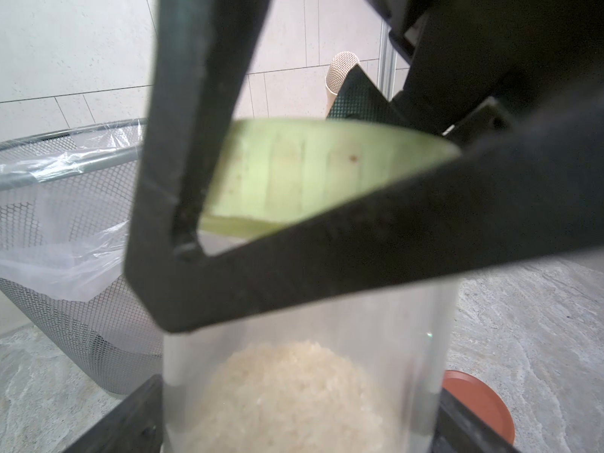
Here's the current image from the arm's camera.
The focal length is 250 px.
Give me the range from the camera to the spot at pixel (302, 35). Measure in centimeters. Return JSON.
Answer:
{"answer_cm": 58}
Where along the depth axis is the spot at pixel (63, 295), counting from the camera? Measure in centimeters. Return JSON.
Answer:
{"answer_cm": 19}
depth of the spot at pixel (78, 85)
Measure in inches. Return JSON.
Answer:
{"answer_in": 16}
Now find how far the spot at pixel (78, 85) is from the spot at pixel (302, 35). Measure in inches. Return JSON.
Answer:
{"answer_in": 17}
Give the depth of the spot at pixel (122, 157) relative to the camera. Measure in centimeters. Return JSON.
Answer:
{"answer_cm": 19}
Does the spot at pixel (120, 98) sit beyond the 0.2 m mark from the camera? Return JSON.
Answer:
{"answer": true}
